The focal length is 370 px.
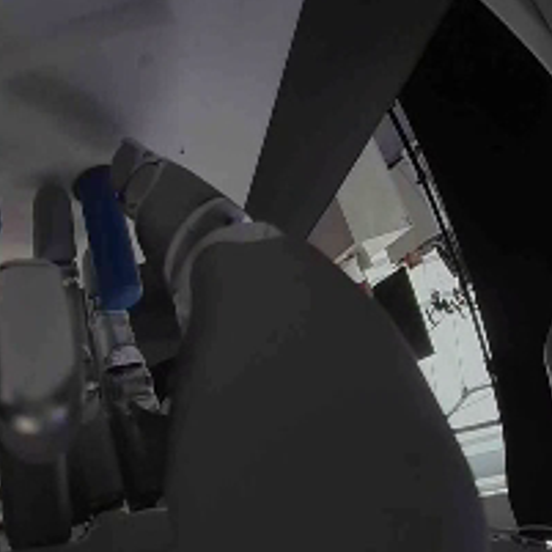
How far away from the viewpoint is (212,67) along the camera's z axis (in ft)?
0.399

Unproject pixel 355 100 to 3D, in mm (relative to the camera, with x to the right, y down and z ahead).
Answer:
(45, -75, 194)

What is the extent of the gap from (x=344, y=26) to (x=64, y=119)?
0.110 meters

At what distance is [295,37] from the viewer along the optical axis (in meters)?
0.131

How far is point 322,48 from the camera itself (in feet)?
0.472

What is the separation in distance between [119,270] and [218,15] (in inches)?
2.95

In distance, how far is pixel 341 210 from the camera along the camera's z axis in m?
1.672

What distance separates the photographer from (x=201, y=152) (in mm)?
161

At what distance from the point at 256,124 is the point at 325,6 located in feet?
0.182

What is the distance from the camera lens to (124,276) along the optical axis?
0.119 meters

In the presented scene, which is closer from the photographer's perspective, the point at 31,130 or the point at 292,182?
the point at 31,130

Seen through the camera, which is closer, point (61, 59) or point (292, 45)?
point (61, 59)

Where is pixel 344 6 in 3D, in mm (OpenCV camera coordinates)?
(29, -81, 129)

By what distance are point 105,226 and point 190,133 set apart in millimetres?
49

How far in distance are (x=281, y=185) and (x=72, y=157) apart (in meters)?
0.146

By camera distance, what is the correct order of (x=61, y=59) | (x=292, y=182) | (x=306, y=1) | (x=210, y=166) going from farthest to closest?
(x=292, y=182)
(x=210, y=166)
(x=306, y=1)
(x=61, y=59)

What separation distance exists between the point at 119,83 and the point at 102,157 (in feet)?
0.100

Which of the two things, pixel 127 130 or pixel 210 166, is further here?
pixel 210 166

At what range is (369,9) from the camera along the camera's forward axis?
13.7 centimetres

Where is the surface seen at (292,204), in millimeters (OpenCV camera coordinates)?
(13, -43, 279)

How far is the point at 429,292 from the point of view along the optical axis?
12.112ft

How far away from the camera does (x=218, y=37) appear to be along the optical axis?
11.2cm

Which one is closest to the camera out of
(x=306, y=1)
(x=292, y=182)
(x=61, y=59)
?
(x=61, y=59)
